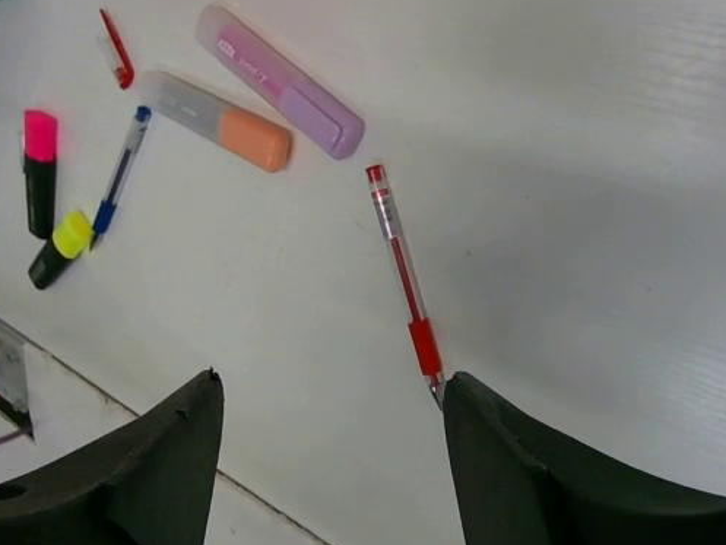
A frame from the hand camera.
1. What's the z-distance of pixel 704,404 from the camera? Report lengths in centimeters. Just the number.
24.6
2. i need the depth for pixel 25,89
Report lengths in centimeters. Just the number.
44.7
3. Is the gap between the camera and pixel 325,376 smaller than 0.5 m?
Yes.
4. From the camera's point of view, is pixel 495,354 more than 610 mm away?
No.
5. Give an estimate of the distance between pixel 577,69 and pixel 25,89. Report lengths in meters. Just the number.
0.414
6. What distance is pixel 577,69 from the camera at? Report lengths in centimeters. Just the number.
24.0
